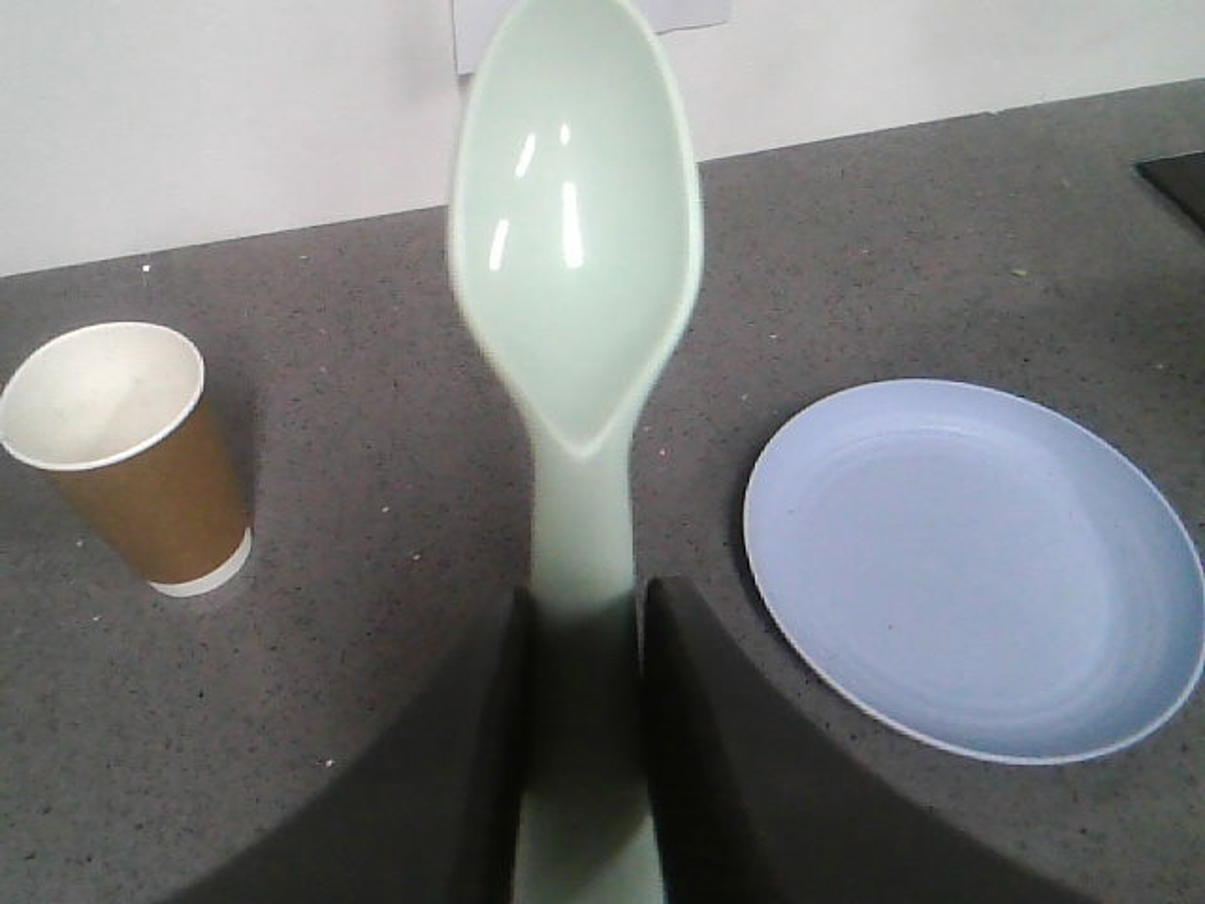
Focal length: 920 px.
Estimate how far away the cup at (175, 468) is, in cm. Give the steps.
True size ≈ 13.8 cm
Opposite edges: (44, 345), (250, 538)
Apparent size = √((250 - 44)² + (538 - 345)²) = 282 px
Depth = focal length × true size / apparent size = 920 × 13.8 / 282 = 45.0 cm
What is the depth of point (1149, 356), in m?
0.597
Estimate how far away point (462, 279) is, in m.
0.130
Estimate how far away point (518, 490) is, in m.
0.534
